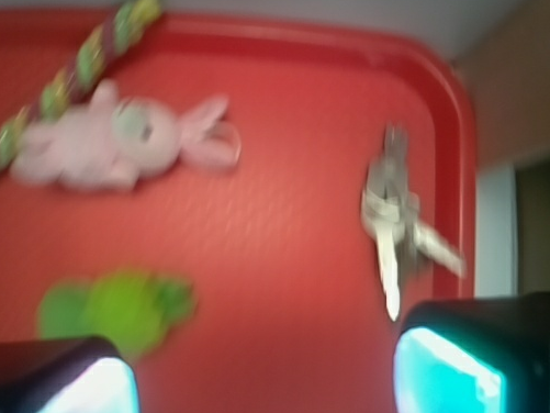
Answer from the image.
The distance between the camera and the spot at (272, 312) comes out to 20.3 cm.
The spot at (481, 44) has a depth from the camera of 21.2 cm.
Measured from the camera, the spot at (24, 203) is 20.1 cm away.
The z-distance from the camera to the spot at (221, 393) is 19.4 cm.
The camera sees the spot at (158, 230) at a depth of 20.5 cm.
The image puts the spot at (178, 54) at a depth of 22.2 cm.
